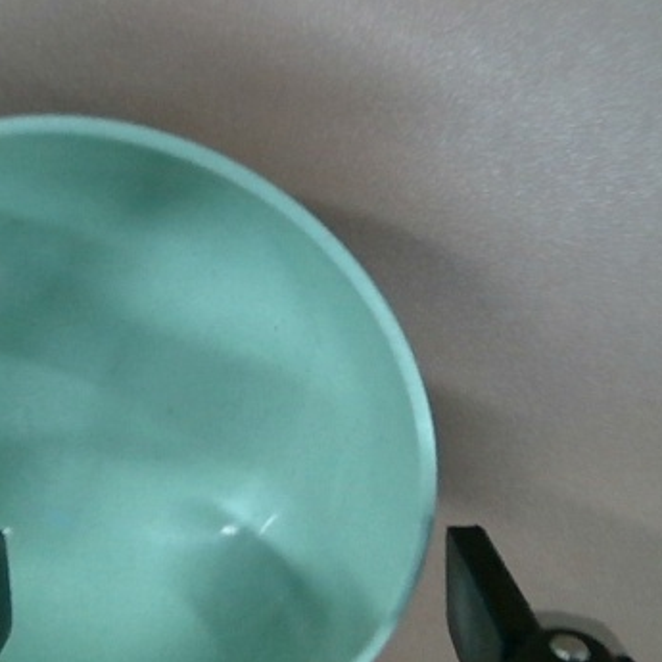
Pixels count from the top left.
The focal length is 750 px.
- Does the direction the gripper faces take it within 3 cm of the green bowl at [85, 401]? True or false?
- False
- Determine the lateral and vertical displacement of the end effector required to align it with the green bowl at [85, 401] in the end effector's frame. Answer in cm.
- Left: 3.9 cm, then up: 2.2 cm
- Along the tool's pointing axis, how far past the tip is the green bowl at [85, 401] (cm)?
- About 3.1 cm
